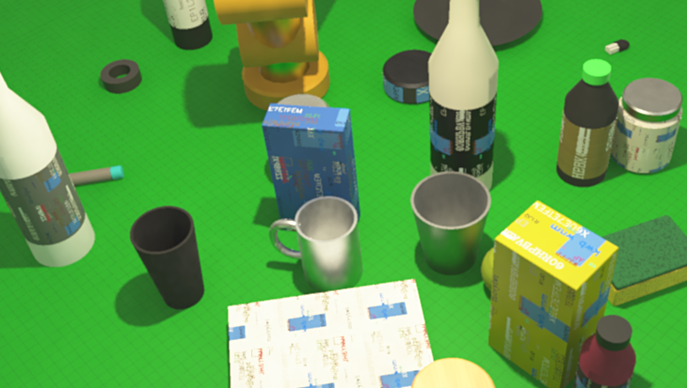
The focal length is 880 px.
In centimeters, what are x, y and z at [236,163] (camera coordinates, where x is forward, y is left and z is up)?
(115.6, 14.1, 4.0)

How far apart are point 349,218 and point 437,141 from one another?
0.464 feet

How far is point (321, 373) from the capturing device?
2.914ft

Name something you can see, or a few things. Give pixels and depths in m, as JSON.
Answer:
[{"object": "can", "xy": [407, 76], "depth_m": 1.197}, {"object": "box", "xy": [310, 156], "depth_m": 0.964}, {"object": "bottle", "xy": [587, 127], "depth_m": 1.006}, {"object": "jar", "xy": [647, 125], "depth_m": 1.025}]

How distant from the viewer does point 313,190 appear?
1.003 metres

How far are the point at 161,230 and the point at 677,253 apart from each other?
1.849ft

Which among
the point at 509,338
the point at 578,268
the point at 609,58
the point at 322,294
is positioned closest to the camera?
the point at 578,268

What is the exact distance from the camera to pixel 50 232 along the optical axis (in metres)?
1.013

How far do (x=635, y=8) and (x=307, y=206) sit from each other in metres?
0.661

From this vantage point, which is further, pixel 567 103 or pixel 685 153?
pixel 685 153

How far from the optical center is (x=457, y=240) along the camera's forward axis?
940mm

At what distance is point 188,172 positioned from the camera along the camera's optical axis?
115.2 cm

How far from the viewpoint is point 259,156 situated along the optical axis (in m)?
1.162

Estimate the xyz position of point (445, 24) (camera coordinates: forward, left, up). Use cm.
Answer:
(132.4, -15.4, 25.5)

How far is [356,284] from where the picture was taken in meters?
0.999

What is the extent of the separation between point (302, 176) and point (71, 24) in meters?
0.632

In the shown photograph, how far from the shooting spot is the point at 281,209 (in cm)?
103.8

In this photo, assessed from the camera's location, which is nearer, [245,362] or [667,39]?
[245,362]
